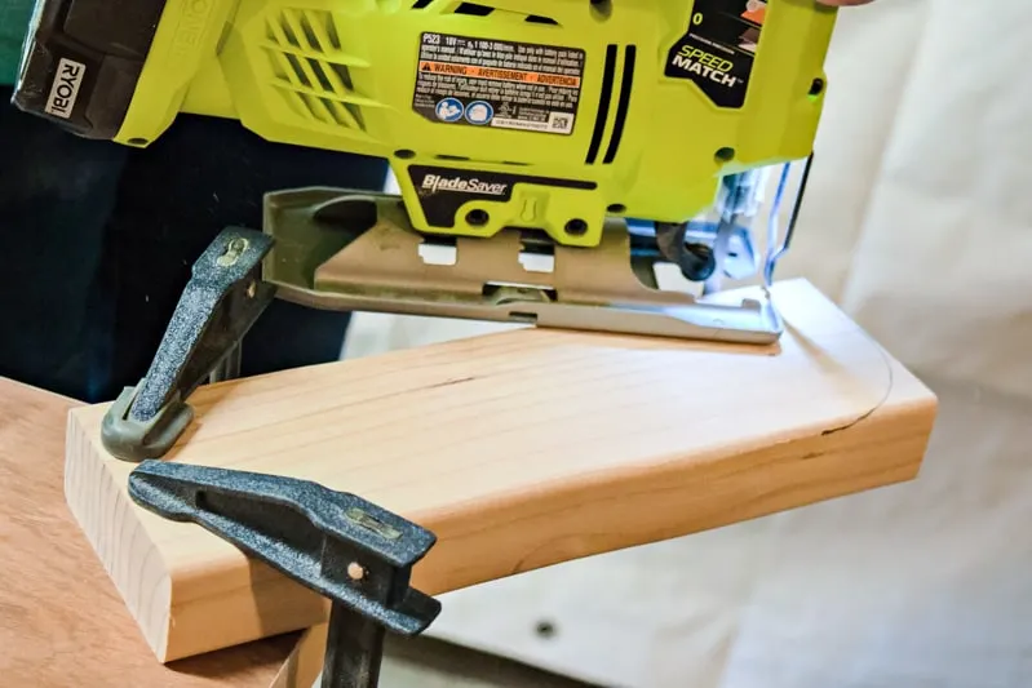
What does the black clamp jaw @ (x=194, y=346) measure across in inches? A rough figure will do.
1 in

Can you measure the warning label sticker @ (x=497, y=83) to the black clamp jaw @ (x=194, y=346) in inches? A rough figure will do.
5 in

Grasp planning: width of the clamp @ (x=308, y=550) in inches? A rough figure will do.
1 in

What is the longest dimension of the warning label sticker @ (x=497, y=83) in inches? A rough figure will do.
2 in

